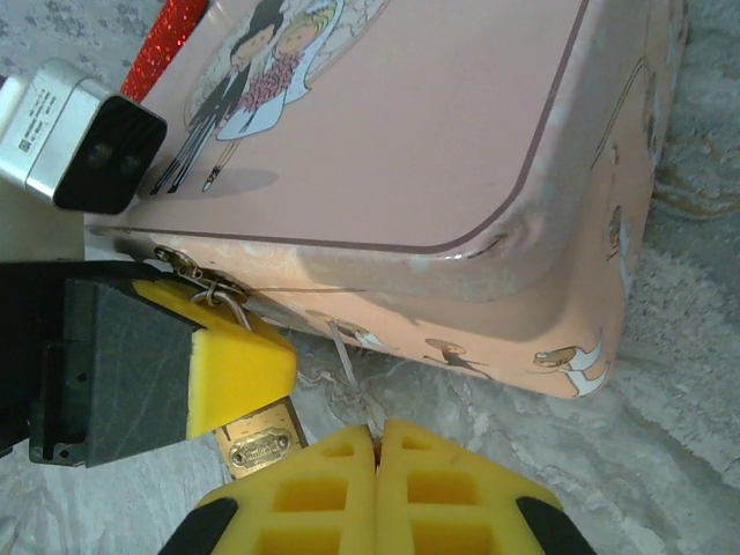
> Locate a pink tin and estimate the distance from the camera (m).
(405, 127), 0.10 m
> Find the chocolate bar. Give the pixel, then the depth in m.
not in frame
